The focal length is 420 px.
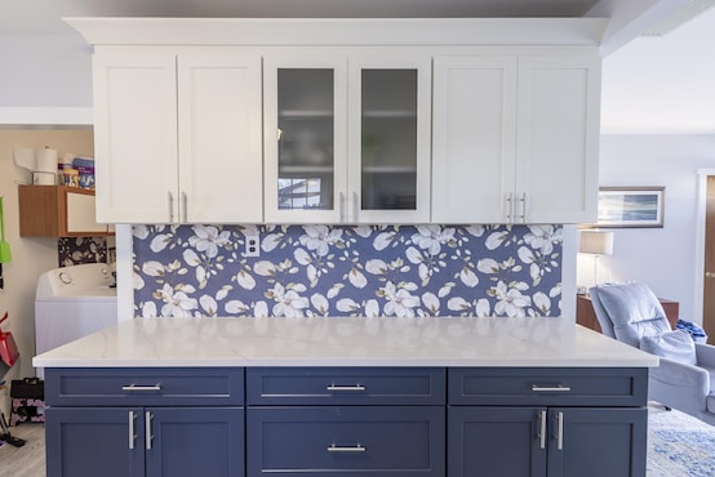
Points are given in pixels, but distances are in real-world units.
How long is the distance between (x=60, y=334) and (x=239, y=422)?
2250 mm

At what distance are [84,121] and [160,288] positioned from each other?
958 mm

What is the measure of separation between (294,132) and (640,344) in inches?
108

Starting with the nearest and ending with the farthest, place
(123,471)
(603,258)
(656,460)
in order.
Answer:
(123,471) < (656,460) < (603,258)

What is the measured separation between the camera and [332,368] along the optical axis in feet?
5.21

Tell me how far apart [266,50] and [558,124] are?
136cm

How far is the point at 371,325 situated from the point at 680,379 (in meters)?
2.12

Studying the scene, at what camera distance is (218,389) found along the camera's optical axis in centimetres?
157

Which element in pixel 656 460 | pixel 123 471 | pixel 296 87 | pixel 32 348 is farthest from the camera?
pixel 32 348

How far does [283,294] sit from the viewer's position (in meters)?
2.24

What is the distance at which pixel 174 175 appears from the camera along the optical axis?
6.23ft

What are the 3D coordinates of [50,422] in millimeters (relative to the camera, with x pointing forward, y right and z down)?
(1556, -1165, 699)

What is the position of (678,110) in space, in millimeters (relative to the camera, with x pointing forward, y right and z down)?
(3925, 2902, -1163)

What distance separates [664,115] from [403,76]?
349 centimetres

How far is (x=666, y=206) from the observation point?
15.8 ft

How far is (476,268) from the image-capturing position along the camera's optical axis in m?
2.27

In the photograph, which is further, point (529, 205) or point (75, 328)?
point (75, 328)

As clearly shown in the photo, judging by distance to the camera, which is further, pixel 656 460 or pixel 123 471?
pixel 656 460

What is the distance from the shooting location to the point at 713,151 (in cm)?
483

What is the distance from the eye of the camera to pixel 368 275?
224 cm

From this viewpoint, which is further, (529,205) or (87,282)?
(87,282)

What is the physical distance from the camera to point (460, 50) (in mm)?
1923

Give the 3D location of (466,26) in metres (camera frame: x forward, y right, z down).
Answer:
(1.90, 0.48, -0.94)
